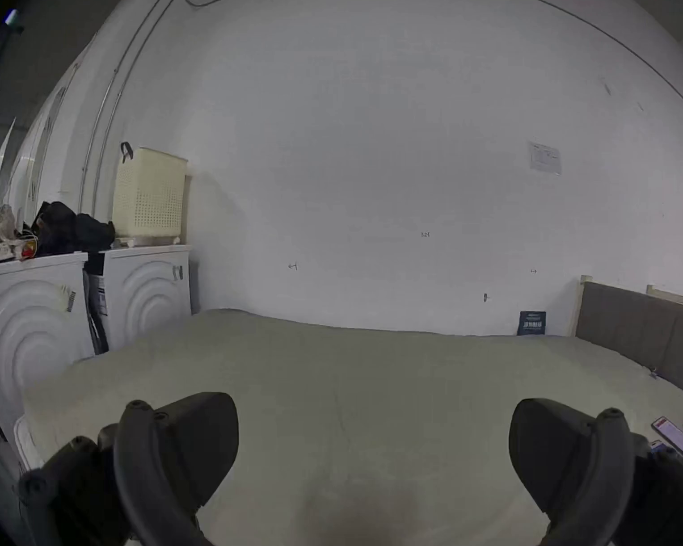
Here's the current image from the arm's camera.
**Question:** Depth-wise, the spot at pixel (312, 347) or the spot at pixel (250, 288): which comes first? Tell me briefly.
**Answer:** The spot at pixel (312, 347) is closer to the camera.

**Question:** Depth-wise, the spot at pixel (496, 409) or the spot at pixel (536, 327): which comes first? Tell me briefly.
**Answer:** The spot at pixel (496, 409) is closer to the camera.

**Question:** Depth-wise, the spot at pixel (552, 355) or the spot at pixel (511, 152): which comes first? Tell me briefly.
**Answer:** The spot at pixel (552, 355) is closer to the camera.

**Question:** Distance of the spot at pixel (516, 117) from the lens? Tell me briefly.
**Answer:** Somewhere near 98.7cm.

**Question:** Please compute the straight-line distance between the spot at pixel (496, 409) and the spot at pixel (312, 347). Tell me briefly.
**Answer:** I'd say 64.0cm.

